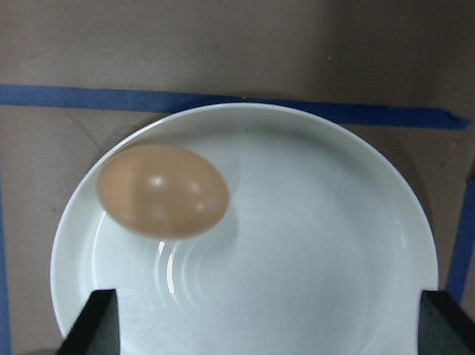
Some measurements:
<question>Does the brown egg stretch wider than 30 millimeters?</question>
<answer>Yep</answer>
<question>I need the length of the brown egg. [millimeters] Number only.</question>
<answer>58</answer>
<question>Does the brown egg or the round white plate sit farther from the camera?</question>
<answer>round white plate</answer>
